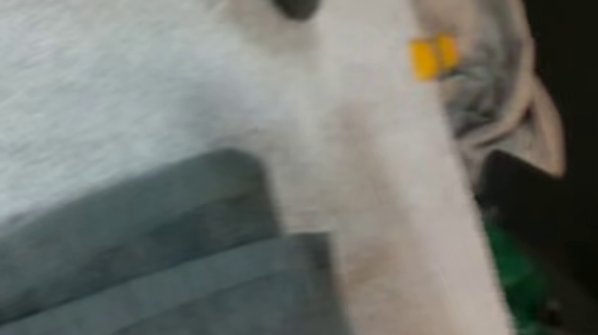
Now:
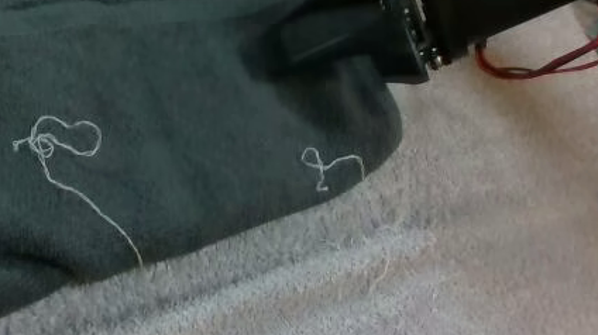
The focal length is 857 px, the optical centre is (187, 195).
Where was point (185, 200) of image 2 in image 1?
out of view
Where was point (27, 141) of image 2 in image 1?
out of view
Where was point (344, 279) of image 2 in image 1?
out of view
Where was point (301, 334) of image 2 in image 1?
out of view
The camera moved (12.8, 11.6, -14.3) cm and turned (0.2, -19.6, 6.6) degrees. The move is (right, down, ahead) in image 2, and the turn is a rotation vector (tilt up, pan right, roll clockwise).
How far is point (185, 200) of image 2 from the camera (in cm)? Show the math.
Same point in image 1: out of view, so can't triangulate
Estimated depth: about 35.3 cm
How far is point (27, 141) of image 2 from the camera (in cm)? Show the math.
Same point in image 1: out of view, so can't triangulate
Estimated depth: about 31.9 cm
